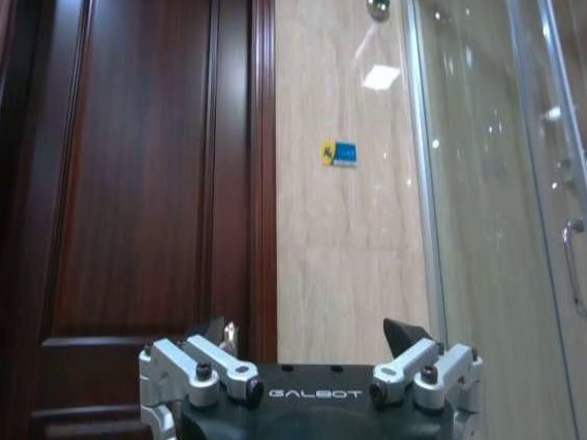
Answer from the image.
1. If you stretched a string from pixel (464,154) straight to pixel (75,273), how long would it be?
[A] 1211 millimeters
[B] 723 millimeters
A
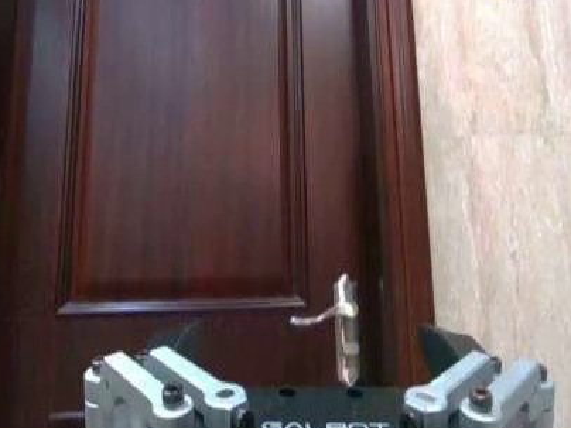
2. If you stretched a string from pixel (260,421) straight to pixel (339,120), how long would it be?
[A] 422 millimeters
[B] 783 millimeters
[C] 1454 millimeters
B
